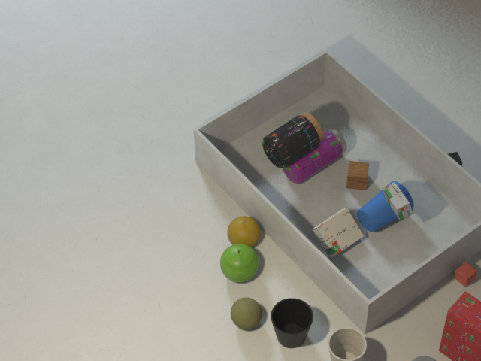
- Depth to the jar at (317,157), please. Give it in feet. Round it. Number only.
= 9
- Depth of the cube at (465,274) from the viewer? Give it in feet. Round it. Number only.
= 9
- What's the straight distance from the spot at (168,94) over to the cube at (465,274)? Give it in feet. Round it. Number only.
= 3
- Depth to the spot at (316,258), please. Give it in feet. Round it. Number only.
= 8
